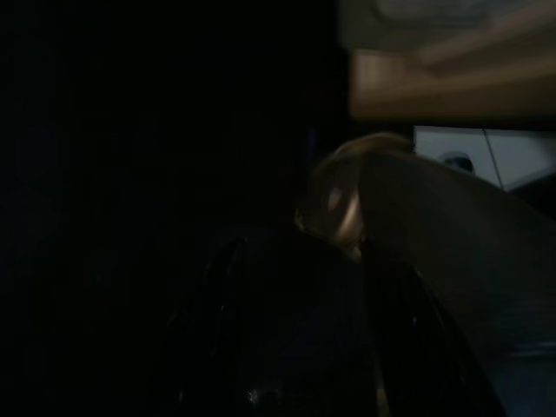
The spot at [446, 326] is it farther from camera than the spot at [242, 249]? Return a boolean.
false
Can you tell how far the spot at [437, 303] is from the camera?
79 millimeters
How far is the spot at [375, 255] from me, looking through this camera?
98 millimeters
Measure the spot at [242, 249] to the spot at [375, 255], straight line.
39 millimeters
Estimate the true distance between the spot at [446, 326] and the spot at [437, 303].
7 millimeters
